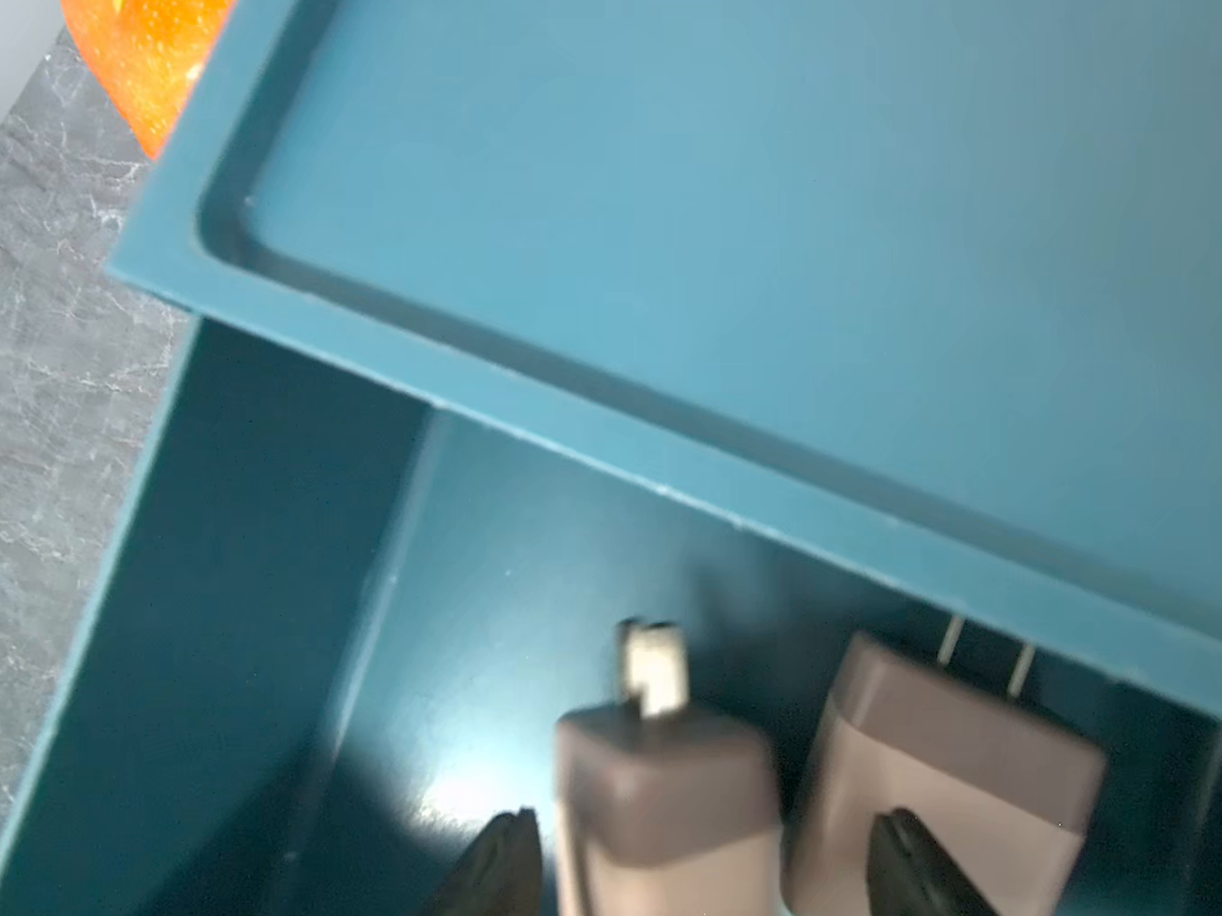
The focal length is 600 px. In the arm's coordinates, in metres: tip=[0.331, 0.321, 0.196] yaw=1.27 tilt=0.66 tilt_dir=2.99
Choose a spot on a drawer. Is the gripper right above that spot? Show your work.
Drawer: pixel (375, 576)
Going straight down, the gripper lands at: (706, 842)
Error right in the image ≈ -0.079 m
Error up in the image ≈ 0.040 m
Image right, in the arm's axes = (cos(yaw), sin(yaw)) = (cos(1.27), sin(1.27)) = (0.296, 0.955)
Image up, in the arm's axes = (-sin(yaw), cos(yaw)) = (-0.955, 0.296)
Move = error right × image right + error up × image up = -0.079 × (0.296, 0.955) + 0.040 × (-0.955, 0.296) = (-0.062, -0.064) m
Goal = tip + move = (0.331, 0.321) + (-0.062, -0.064) = (0.269, 0.257) m
Distance to move = √((-0.062)² + (-0.064)²) = 0.089 m
Lined up (within 0.02 m)? 0.089 ≥ 0.02, so no
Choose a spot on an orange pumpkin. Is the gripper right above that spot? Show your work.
Orange pumpkin: pixel (141, 40)
Going straight down, the gripper lands at: (706, 842)
Error right in the image ≈ -0.209 m
Error up in the image ≈ 0.218 m
Image right, in the arm's axes = (cos(yaw), sin(yaw)) = (cos(1.27), sin(1.27)) = (0.296, 0.955)
Image up, in the arm's axes = (-sin(yaw), cos(yaw)) = (-0.955, 0.296)
Move = error right × image right + error up × image up = -0.209 × (0.296, 0.955) + 0.218 × (-0.955, 0.296) = (-0.270, -0.135) m
Goal = tip + move = (0.331, 0.321) + (-0.270, -0.135) = (0.061, 0.186) m
Distance to move = √((-0.270)² + (-0.135)²) = 0.302 m
Lined up (within 0.02 m)? 0.302 ≥ 0.02, so no
